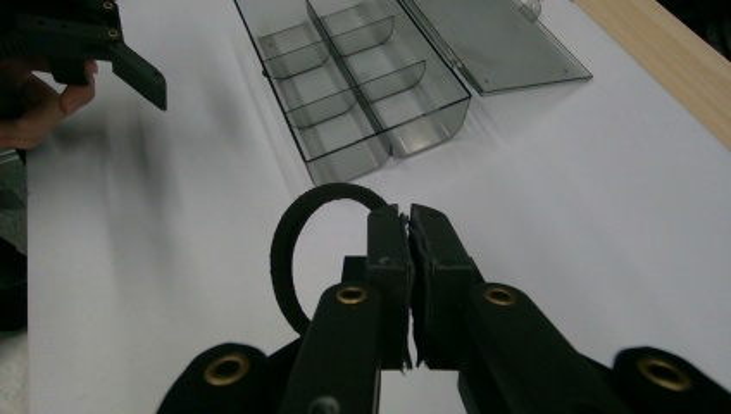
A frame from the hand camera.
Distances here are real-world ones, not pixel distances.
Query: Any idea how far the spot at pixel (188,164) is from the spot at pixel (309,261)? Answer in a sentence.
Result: The distance from the spot at pixel (188,164) to the spot at pixel (309,261) is 5.3 in.
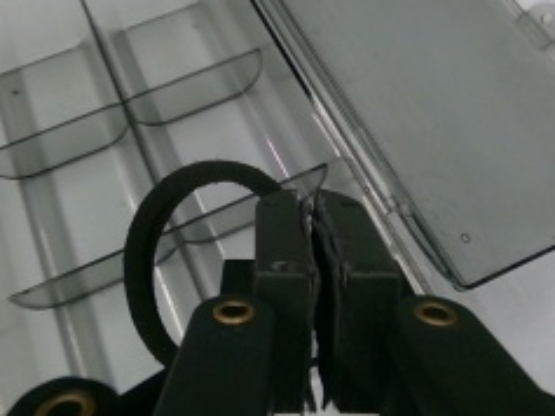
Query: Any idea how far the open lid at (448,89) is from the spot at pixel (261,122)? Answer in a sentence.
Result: The distance from the open lid at (448,89) to the spot at pixel (261,122) is 3.4 in.
